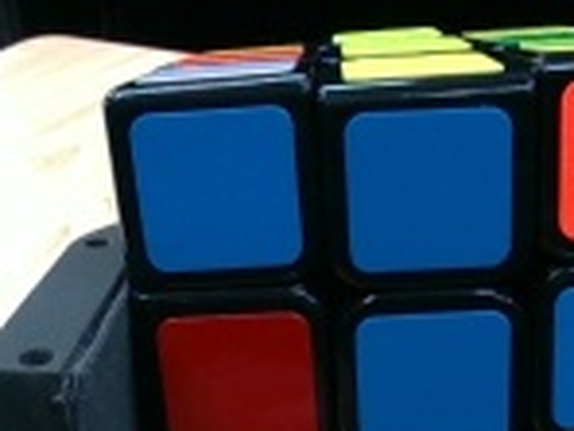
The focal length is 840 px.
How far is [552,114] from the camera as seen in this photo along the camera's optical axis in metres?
0.076

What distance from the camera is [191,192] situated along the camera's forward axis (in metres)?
0.083

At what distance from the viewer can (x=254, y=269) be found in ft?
0.276

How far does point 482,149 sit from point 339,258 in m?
0.017

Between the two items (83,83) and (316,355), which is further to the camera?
(83,83)

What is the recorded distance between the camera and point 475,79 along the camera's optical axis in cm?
7.7

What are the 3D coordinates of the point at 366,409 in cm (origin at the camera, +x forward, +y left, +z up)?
(8.6, -0.8, -2.0)

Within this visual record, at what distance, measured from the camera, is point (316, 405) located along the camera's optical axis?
0.087 m

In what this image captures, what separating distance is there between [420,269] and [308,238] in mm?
11

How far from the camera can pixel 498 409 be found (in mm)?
85

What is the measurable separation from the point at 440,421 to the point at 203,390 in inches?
0.98

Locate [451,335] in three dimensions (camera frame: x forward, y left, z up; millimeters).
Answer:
(83, -17, -12)

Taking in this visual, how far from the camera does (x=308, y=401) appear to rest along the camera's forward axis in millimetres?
87

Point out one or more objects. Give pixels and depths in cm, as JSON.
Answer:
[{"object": "puzzle cube", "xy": [428, 382], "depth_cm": 8.5}]

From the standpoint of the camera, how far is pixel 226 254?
8.4 cm
